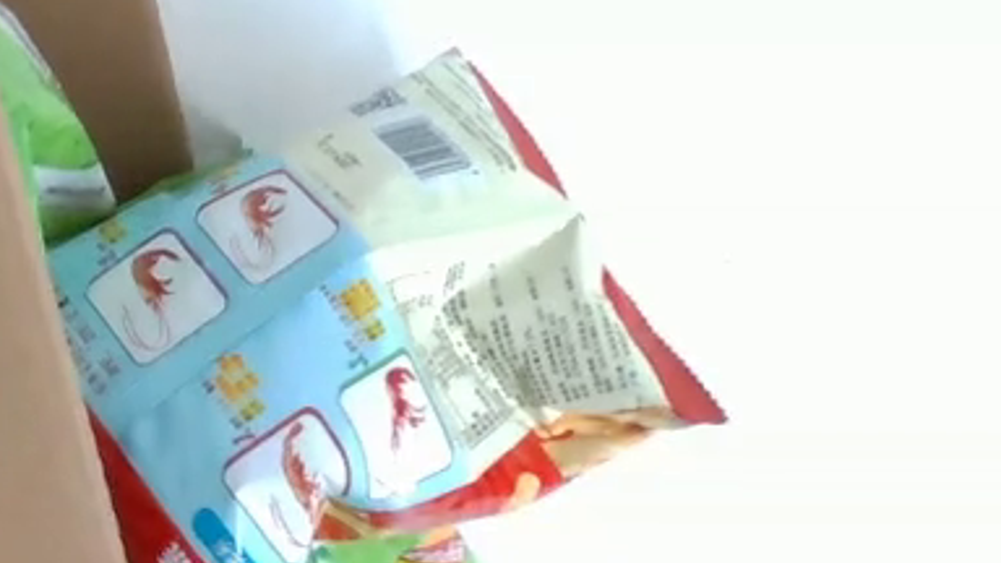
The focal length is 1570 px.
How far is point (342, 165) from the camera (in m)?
0.440
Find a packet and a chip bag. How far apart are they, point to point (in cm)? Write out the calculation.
Packet: at (71, 194), depth ≈ 45.2 cm
Chip bag: at (353, 334), depth ≈ 41.3 cm
Offset across the image ≈ 9.1 cm
Depth offset = 45.2 - 41.3 = 3.9 cm
Total distance = sqrt(offset across the image^2 + depth offset^2) = sqrt(9.1^2 + 3.9^2) = 9.9 cm
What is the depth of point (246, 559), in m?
0.391
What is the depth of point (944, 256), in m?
0.589
